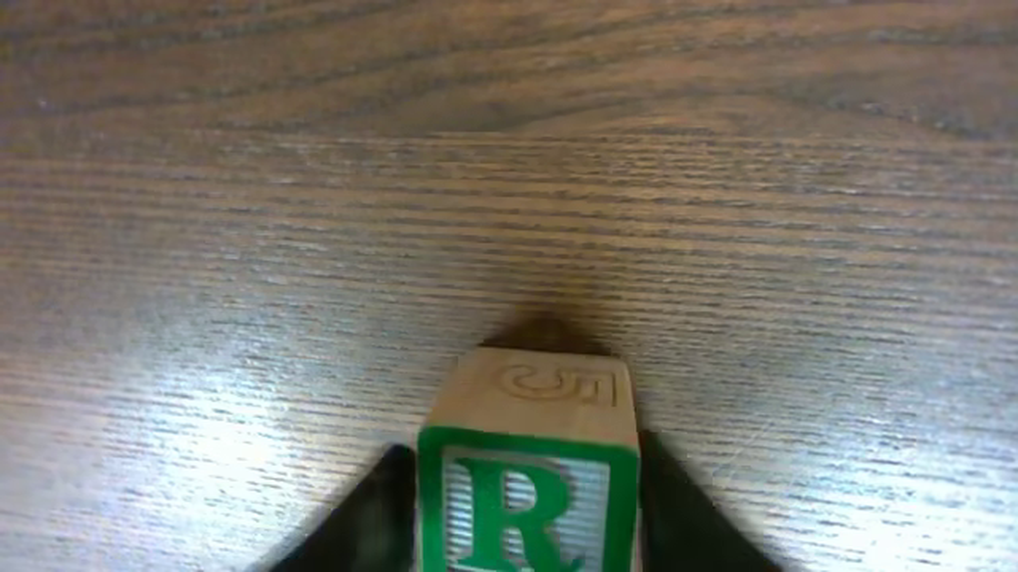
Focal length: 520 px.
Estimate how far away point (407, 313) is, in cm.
10.2
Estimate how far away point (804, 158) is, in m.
0.08
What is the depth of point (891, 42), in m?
0.08
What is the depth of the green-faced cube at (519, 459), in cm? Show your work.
Actual size ≈ 2.9 cm
Edge pixels: (420, 459), (638, 459)
Size in the image = 638 - 420 = 218 px
Distance from the camera = focal length × actual size / size in the image = 520 × 2.9 / 218 = 6.9 cm
